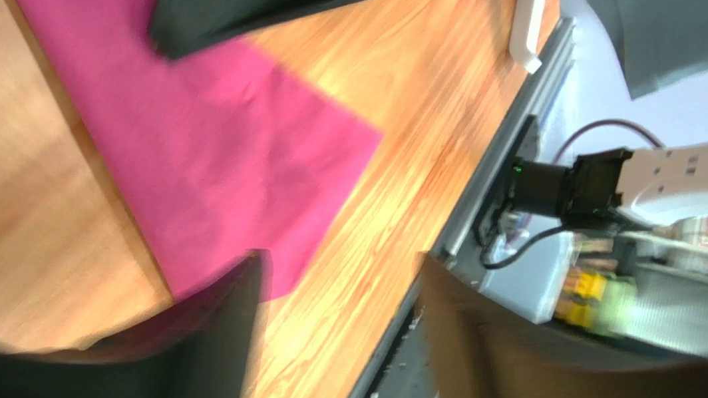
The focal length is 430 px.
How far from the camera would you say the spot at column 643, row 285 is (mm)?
4115 mm

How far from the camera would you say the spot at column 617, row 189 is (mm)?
420 mm

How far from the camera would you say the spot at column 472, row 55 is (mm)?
398 mm

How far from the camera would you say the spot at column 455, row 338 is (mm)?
97 mm

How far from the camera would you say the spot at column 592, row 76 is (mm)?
708 mm

